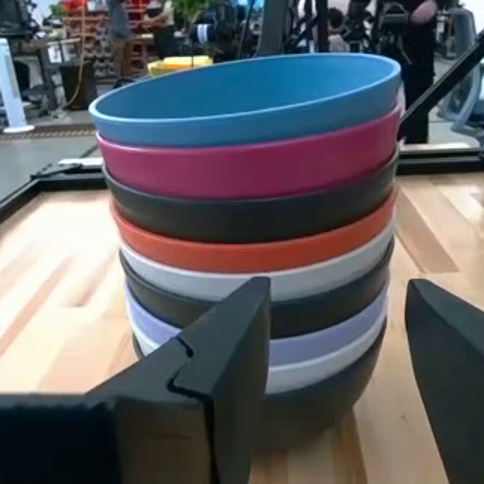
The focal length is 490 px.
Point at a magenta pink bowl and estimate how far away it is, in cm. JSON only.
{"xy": [294, 167], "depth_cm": 18.6}
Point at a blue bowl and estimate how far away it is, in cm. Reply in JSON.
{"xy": [334, 81], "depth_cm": 29.1}
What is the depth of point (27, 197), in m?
0.71
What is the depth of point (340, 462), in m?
0.28
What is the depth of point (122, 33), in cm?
505.4
